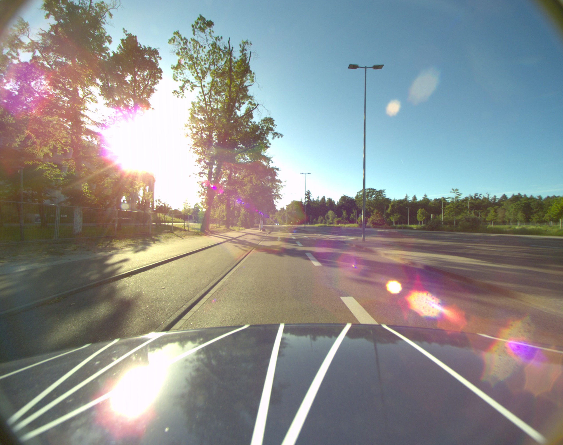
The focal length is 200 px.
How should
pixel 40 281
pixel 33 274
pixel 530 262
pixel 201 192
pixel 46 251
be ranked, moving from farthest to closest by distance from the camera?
pixel 201 192 > pixel 46 251 > pixel 530 262 > pixel 33 274 > pixel 40 281

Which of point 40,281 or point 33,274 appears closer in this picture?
point 40,281

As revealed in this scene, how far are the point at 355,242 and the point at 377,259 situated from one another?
5416 millimetres

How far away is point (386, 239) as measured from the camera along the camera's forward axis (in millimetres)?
16815

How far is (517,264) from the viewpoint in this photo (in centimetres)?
710

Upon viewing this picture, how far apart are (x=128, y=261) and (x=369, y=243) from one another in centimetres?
1277

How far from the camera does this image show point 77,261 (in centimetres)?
696

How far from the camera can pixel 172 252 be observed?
9609 mm

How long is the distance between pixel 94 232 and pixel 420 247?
86.0 ft

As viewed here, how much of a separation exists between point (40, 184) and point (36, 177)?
2.38 feet

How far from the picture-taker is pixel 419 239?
16343 mm

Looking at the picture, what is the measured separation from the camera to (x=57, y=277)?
206 inches

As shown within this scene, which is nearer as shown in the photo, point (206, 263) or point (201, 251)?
point (206, 263)

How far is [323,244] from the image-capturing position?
13.9 metres

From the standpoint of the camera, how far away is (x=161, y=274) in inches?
243

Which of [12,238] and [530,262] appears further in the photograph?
[12,238]

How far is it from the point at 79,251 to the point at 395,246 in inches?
632

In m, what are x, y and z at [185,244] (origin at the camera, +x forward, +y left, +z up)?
(12.35, 6.05, -1.27)

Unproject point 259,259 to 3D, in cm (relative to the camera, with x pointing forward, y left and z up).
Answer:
(919, 109, -161)

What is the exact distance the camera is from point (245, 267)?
7.68 metres

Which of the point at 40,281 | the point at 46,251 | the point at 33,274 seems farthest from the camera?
the point at 46,251

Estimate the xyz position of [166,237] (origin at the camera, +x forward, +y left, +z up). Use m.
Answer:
(16.47, 9.69, -1.04)

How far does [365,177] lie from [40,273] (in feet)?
51.0
